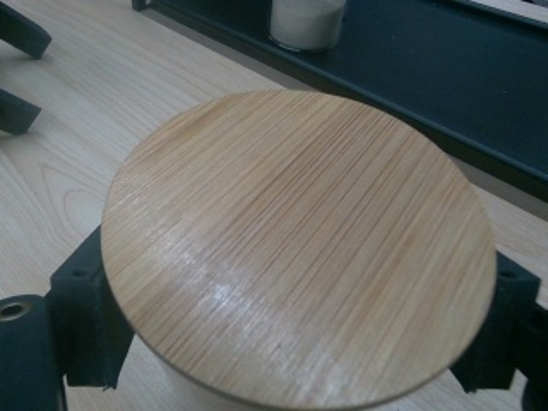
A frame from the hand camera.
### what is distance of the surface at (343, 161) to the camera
About 8.7 centimetres from the camera.

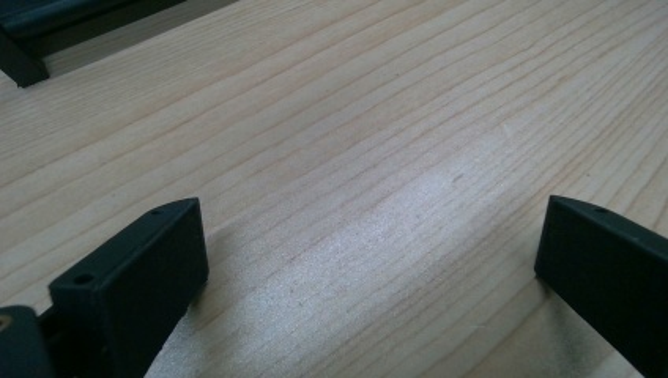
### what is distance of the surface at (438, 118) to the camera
About 12.9 centimetres from the camera.

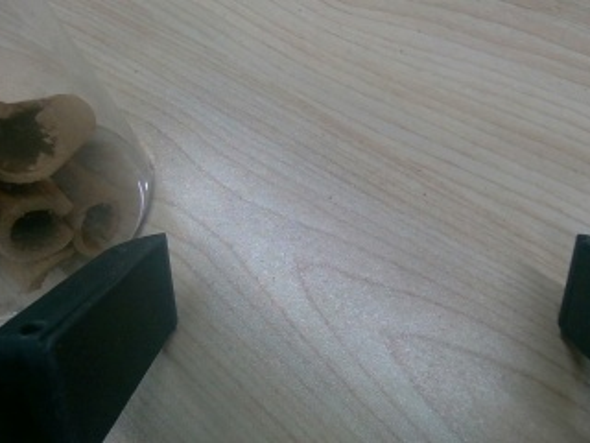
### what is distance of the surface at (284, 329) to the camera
About 10.2 centimetres from the camera.

